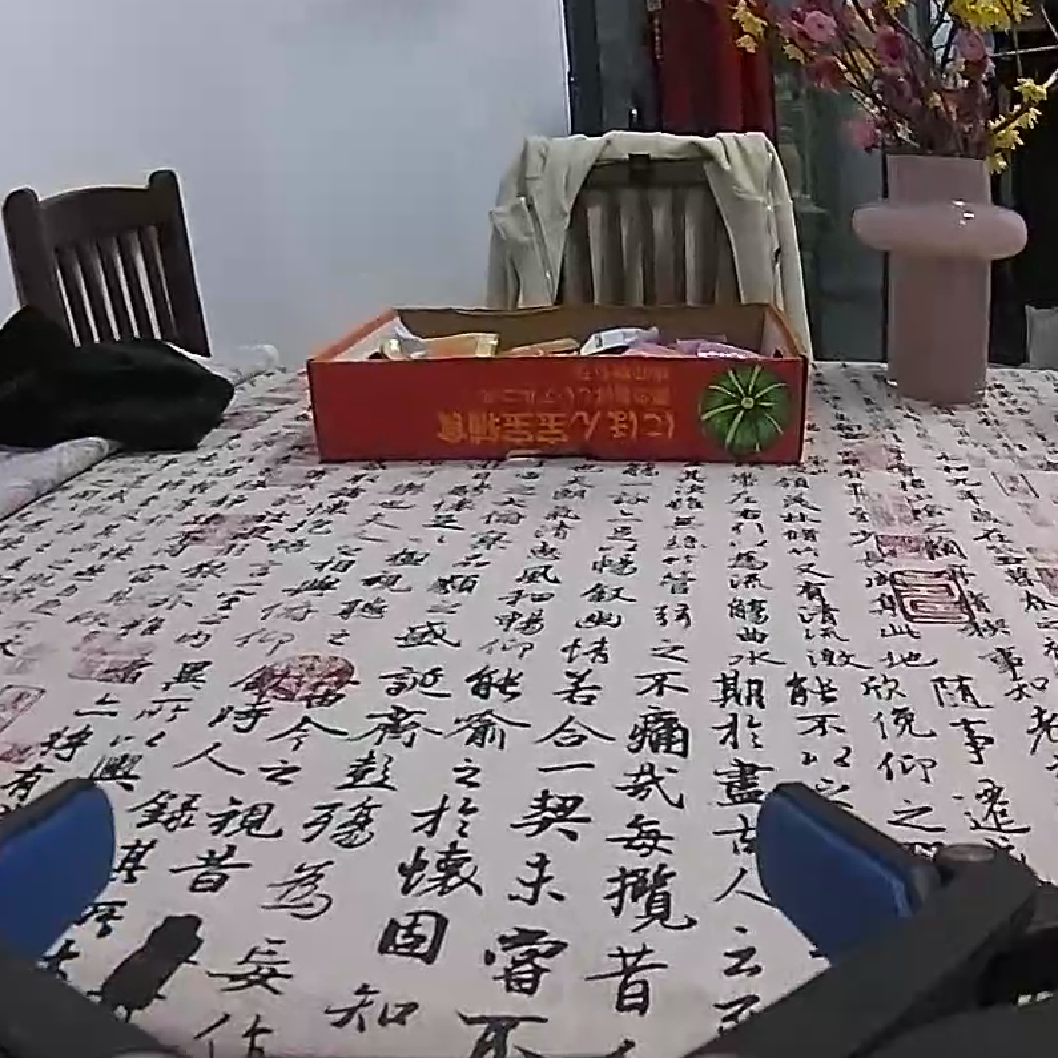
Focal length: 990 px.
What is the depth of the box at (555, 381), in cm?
64.3
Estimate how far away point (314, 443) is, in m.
0.717
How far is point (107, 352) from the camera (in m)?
0.832
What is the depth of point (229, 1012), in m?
0.235
